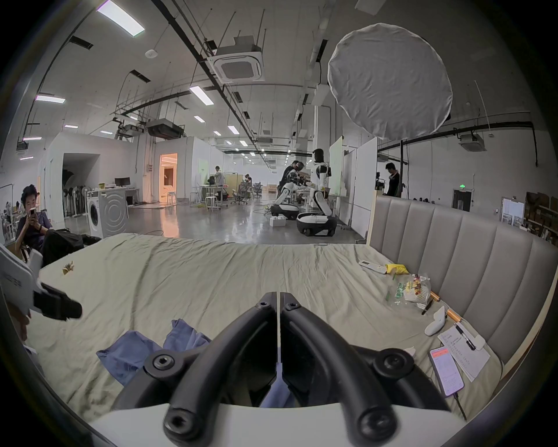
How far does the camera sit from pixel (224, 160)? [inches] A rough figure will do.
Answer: I'd say 266 inches.
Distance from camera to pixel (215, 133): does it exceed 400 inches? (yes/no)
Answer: No
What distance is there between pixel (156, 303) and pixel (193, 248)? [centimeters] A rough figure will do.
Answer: My estimate is 50 centimeters.
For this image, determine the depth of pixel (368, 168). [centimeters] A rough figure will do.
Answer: The depth is 252 centimeters.
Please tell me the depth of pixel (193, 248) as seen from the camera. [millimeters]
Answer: Roughly 866 millimeters.
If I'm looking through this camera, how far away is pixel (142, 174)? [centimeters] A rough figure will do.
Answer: 523 centimeters.
